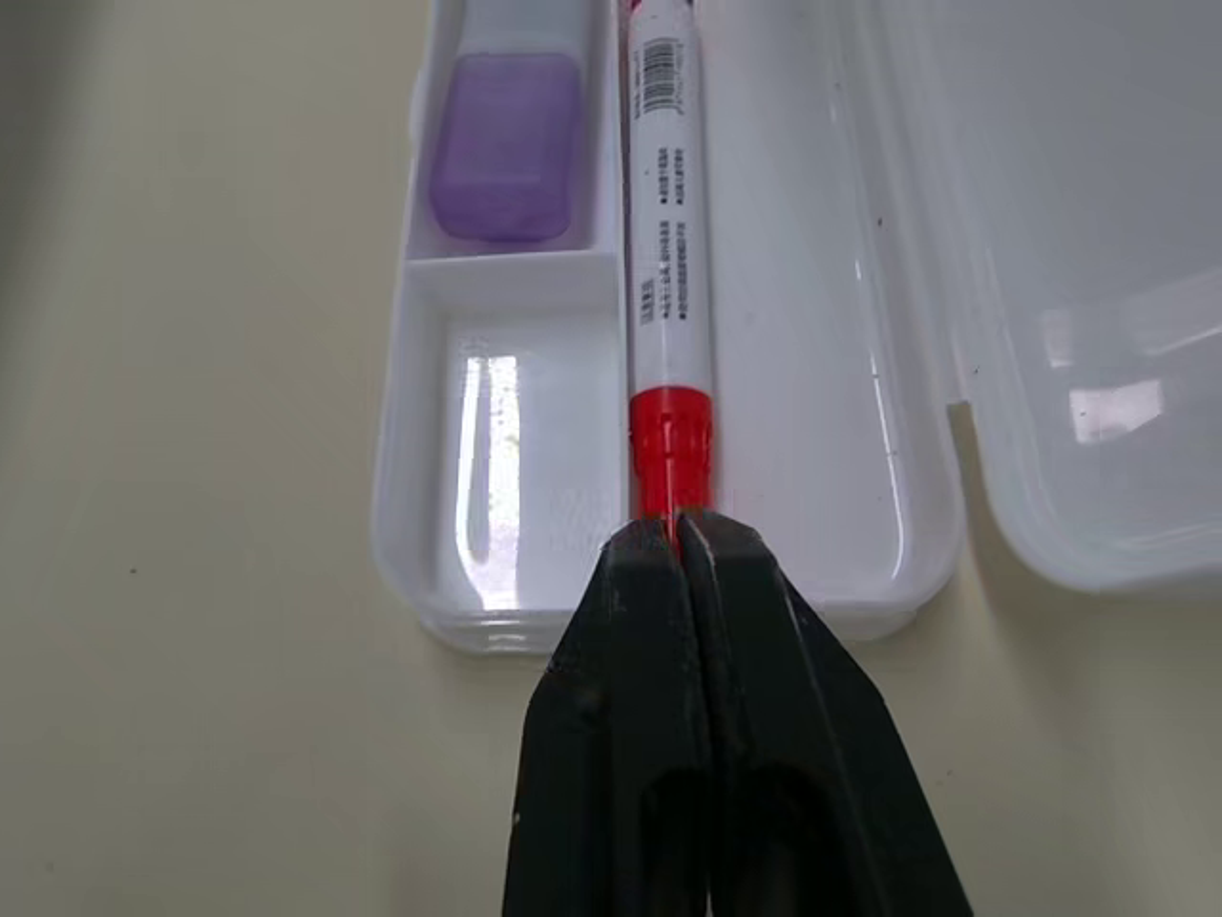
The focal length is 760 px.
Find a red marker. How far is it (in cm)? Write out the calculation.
Position in the image: (673, 348)
Endpoints: (632, 269), (704, 269)
Apparent size = 704 - 632 = 72 px
True size ≈ 1.3 cm
Depth = focal length · true size / apparent size = 760 · 1.3 / 72 = 13.7 cm
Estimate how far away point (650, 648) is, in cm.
6.8
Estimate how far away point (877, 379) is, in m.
0.13
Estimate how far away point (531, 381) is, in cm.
13.4
